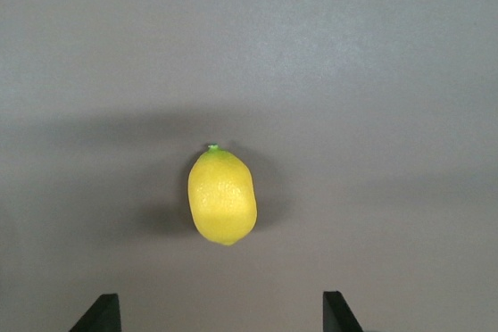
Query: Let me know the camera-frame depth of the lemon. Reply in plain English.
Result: Approximately 0.292m.
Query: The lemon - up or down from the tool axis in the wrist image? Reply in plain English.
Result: Looks like up.
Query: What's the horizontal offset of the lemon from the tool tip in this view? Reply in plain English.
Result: I'd say 0.009m left.
